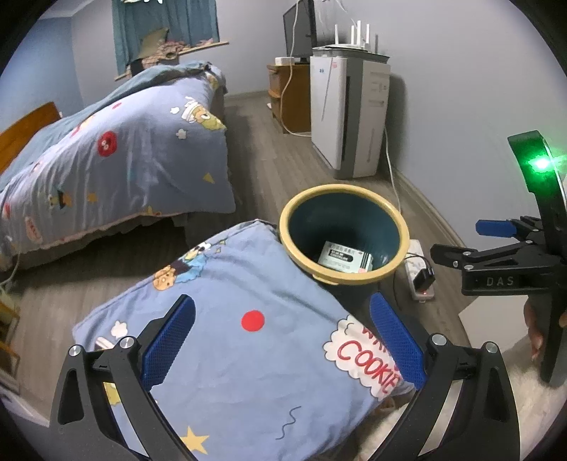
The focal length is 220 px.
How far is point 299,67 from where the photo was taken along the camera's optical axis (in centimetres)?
107.7

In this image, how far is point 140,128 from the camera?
0.442 m

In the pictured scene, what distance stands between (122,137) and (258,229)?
0.471 metres

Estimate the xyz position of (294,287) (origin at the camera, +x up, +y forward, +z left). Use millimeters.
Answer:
(-87, 352, -17)

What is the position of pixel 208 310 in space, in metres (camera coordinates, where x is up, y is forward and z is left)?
(-0.130, 0.340, 0.127)

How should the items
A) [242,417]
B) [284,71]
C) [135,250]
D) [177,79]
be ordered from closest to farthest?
1. [242,417]
2. [177,79]
3. [135,250]
4. [284,71]

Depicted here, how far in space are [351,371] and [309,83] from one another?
149.0cm

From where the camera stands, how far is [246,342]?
301 mm

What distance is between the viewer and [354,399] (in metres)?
0.219

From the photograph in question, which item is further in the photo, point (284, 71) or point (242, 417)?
point (284, 71)

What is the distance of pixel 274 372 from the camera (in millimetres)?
265

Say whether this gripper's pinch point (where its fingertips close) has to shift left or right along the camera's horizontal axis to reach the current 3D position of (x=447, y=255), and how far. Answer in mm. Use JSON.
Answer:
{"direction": "right", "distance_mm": 138}

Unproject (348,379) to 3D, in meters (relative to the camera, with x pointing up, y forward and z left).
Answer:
(-0.199, 0.240, -0.088)

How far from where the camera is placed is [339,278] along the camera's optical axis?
1.081ft

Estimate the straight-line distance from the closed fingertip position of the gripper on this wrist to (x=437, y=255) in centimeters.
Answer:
14.4

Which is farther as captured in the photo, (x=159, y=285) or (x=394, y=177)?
(x=394, y=177)

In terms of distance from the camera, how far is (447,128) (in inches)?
20.69

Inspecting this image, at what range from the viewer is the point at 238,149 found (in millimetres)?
1289

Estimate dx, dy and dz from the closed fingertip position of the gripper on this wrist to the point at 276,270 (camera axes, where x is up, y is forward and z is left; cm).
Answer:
(-2.8, 24.7, 1.2)

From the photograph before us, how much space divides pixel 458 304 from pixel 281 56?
3.174 m

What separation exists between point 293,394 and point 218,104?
1608 mm

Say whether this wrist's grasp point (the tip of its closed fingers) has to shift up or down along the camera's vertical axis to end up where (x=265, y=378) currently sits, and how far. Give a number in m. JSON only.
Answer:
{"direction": "down", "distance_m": 0.170}

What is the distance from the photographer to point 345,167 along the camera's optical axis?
0.942 m

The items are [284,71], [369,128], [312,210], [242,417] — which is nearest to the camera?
[242,417]

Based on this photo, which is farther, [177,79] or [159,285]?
[177,79]

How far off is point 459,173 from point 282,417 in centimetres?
81.6

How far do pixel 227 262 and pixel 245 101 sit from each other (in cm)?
261.8
